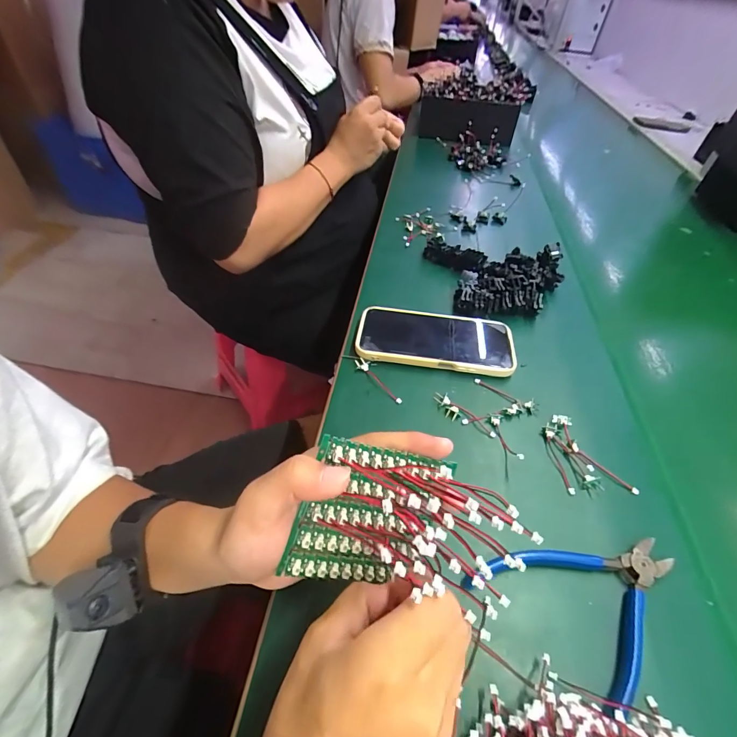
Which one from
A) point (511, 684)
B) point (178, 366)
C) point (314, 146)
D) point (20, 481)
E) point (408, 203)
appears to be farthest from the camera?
point (178, 366)

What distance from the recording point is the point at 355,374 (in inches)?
15.76

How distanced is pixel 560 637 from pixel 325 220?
622 mm

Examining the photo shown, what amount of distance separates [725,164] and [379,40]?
872 mm

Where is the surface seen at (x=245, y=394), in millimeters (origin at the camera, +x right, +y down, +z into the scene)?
(-359, 75, 1106)

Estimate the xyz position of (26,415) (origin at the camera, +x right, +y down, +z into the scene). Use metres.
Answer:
(-0.233, 0.032, 0.258)

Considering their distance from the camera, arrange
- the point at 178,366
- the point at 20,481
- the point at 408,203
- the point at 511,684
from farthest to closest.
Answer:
the point at 178,366 → the point at 408,203 → the point at 20,481 → the point at 511,684

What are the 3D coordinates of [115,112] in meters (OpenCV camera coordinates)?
(-0.311, -0.315, 0.465)

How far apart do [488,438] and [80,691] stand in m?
0.406

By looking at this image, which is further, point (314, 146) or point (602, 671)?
point (314, 146)

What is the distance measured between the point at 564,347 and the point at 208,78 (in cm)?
54.5

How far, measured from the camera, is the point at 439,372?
1.303 ft

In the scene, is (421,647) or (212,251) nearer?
(421,647)

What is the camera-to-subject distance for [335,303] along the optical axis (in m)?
0.675

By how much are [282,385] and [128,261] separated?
3.848 feet

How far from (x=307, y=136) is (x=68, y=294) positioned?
1.545 m

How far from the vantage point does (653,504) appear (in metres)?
0.306

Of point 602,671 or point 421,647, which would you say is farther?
point 602,671

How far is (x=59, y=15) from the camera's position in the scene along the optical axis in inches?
59.05

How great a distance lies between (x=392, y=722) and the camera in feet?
0.469

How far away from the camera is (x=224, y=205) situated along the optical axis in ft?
1.634

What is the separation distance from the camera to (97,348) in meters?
1.415

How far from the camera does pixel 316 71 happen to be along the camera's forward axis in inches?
26.29
